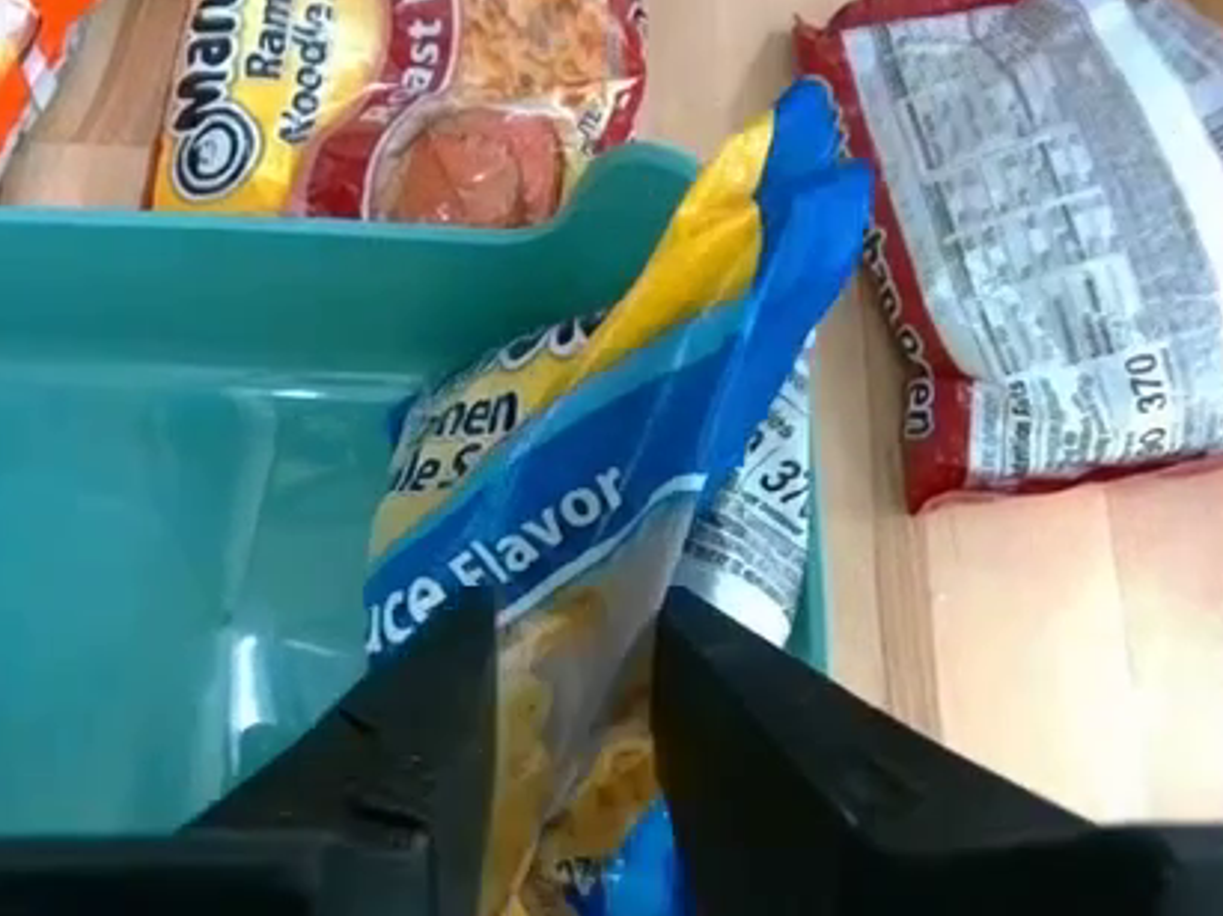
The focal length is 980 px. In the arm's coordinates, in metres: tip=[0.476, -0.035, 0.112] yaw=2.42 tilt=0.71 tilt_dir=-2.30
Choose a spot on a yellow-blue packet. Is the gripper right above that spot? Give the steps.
Yellow-blue packet: at (593, 566)
Going straight down, the gripper lands at: (594, 637)
Offset right in the image ≈ -0.001 m
Offset up in the image ≈ 0.007 m
Image right, in the arm's axes = (cos(yaw), sin(yaw)) = (cos(2.42), sin(2.42)) = (-0.751, 0.661)
Image up, in the arm's axes = (-sin(yaw), cos(yaw)) = (-0.661, -0.751)
Move = offset right × image right + offset up × image up = -0.001 × (-0.751, 0.661) + 0.007 × (-0.661, -0.751) = (-0.004, -0.006) m
New position = tip + move = (0.476, -0.035) + (-0.004, -0.006) = (0.472, -0.041) m
Distance to move = √((-0.004)² + (-0.006)²) = 0.007 m
Lined up (within 0.02 m)? 0.007 < 0.02, so yes
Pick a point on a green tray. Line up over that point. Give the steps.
Green tray: at (1, 510)
Going straight down, the gripper lands at: (594, 637)
Offset right in the image ≈ -0.118 m
Offset up in the image ≈ 0.044 m
Image right, in the arm's axes = (cos(yaw), sin(yaw)) = (cos(2.42), sin(2.42)) = (-0.751, 0.661)
Image up, in the arm's axes = (-sin(yaw), cos(yaw)) = (-0.661, -0.751)
Move = offset right × image right + offset up × image up = -0.118 × (-0.751, 0.661) + 0.044 × (-0.661, -0.751) = (0.060, -0.111) m
New position = tip + move = (0.476, -0.035) + (0.060, -0.111) = (0.536, -0.146) m
Distance to move = √(0.060² + (-0.111)²) = 0.126 m
Lined up before moving (within 0.02 m)? 0.126 ≥ 0.02, so no
